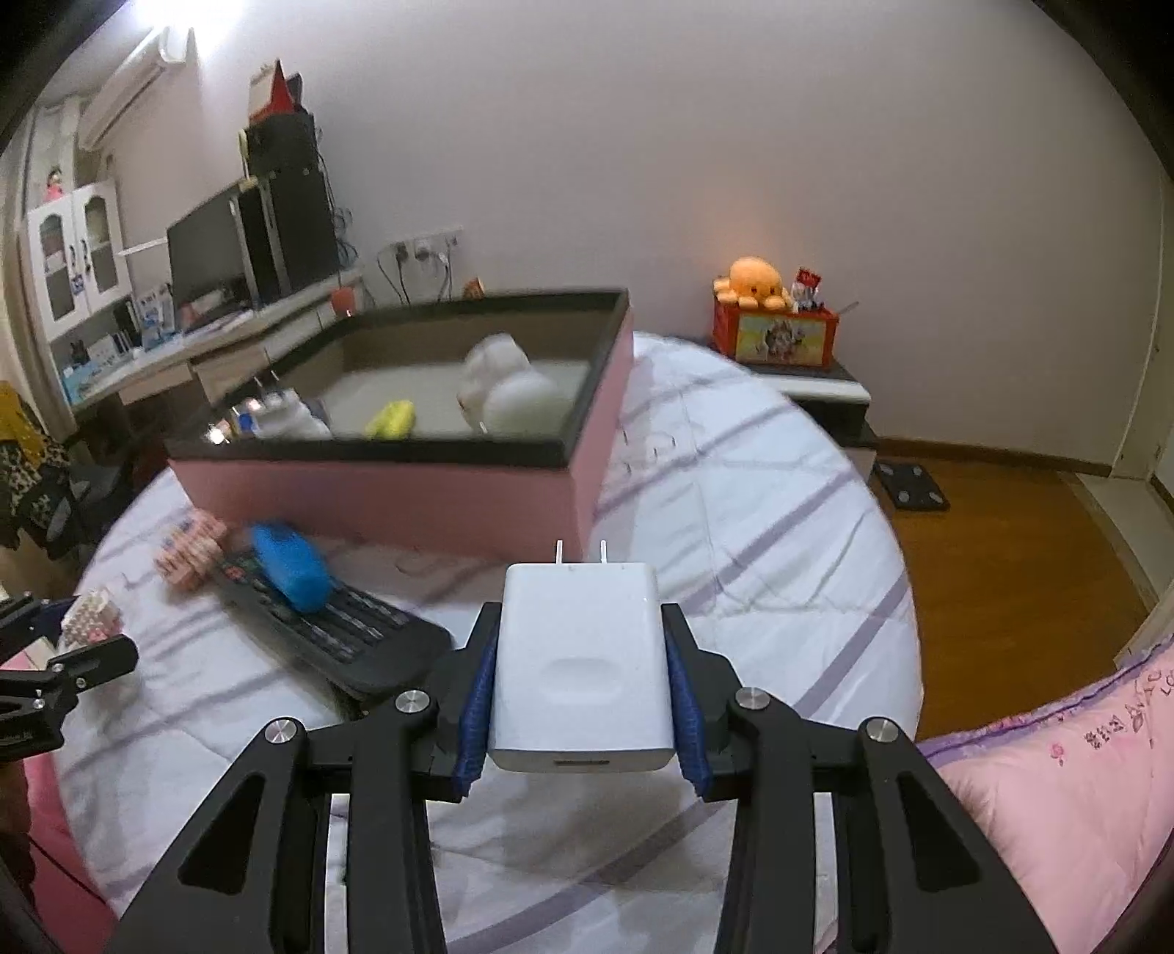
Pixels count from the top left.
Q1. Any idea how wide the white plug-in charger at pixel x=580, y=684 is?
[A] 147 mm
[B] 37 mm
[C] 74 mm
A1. [B]

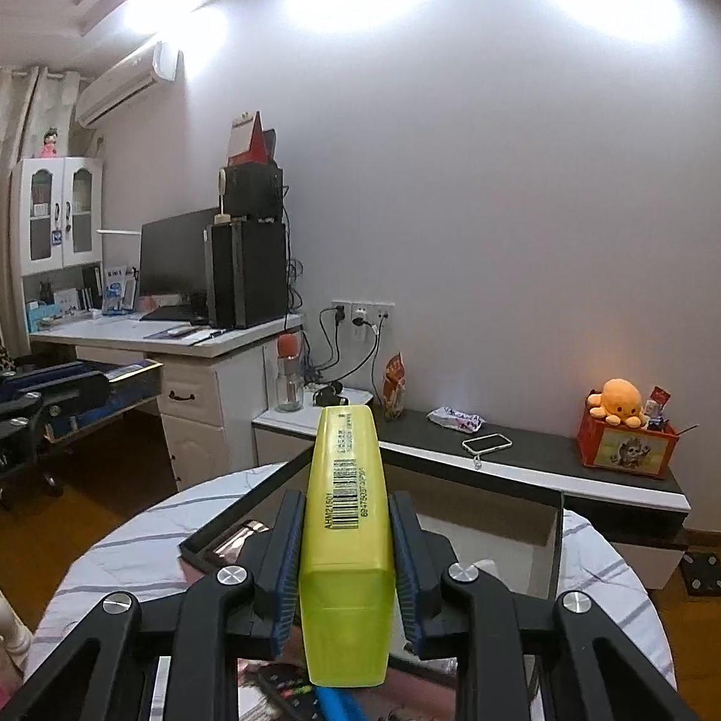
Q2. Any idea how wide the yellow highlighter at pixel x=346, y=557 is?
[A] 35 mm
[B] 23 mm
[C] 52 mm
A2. [B]

